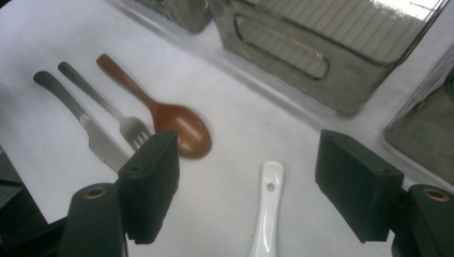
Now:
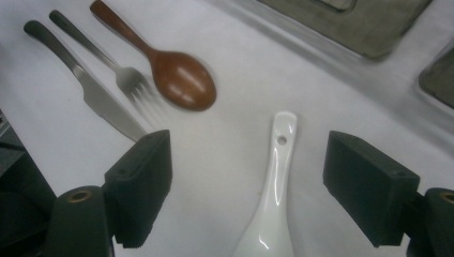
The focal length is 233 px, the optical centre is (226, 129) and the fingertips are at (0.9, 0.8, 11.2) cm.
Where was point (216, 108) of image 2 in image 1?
[212, 157]
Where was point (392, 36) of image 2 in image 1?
[361, 96]
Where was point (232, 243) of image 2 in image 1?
out of view
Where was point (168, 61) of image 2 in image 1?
[168, 112]
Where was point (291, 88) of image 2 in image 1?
[278, 139]
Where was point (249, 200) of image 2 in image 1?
[243, 242]
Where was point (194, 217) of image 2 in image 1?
out of view
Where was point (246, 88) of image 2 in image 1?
[238, 138]
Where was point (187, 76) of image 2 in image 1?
[186, 126]
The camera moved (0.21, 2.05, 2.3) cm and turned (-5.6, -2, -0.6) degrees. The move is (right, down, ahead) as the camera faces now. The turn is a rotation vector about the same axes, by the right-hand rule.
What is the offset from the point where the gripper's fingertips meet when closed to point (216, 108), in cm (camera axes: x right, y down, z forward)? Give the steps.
Same point in image 1: (212, 157)
Lens distortion: small
With the camera's turn undone = (212, 157) rotated by (5.6, 2, 0.6) degrees = (220, 134)
Shift in y = 134 - 108 = 26 px
Pixels from centre = 134 - 129 = 5 px
Depth = (focal length * move down - pixels from centre * move ahead) / shift = (233 * 2.05 - 5 * 2.3) / 26 = (477.65 - 11.5) / 26 = 466.15 / 26 = 17.9 cm
Right of the camera = (x - centre x) * depth / focal length = (216 - 226) * 17.9 / 233 = -0.8 cm
Down from the camera = (y - centre y) * depth / focal length = (108 - 129) * 17.9 / 233 = -1.6 cm
From the fingertips = (right, down, depth) - fingertips = (-0.8, -1.6, 17.9) - (0.9, 0.8, 11.2) = (-1.7, -2.4, 6.7) cm
Between the fingers? no
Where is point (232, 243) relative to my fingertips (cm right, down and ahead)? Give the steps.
Same point in image 1: out of view, so can't triangulate
Depth: about 15.9 cm
Right of the camera = (x - centre x) * depth / focal length = (232 - 226) * 15.9 / 233 = 0.4 cm
Down from the camera = (y - centre y) * depth / focal length = (243 - 129) * 15.9 / 233 = 7.8 cm
From the fingertips = (right, down, depth) - fingertips = (0.4, 7.8, 15.9) - (0.9, 0.8, 11.2) = (-0.5, 7.0, 4.7) cm
Between the fingers? no
